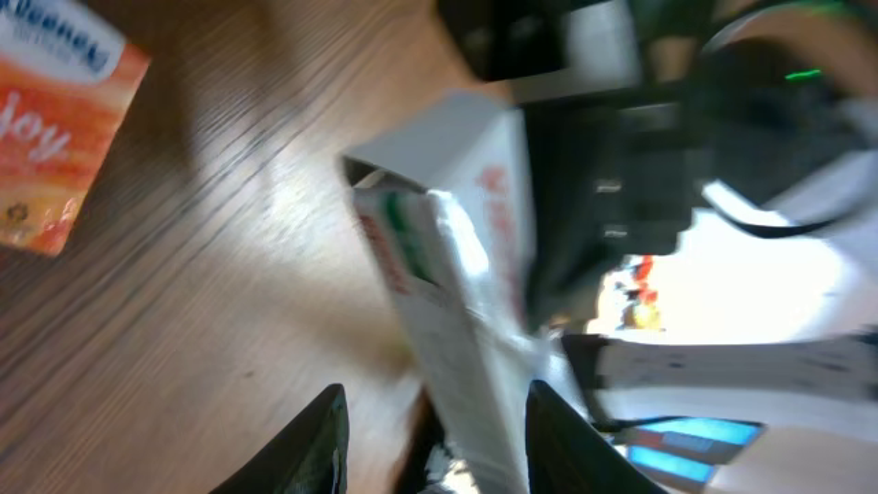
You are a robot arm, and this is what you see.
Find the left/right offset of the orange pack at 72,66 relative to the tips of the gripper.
Just about 4.4 inches to the left.
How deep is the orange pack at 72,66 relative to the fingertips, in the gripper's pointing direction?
That'd be 3.0 inches.
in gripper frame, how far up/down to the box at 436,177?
Move 1.7 inches up.
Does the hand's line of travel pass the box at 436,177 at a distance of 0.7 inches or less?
No
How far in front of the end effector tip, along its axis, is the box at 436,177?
About 0.7 inches, forward only.
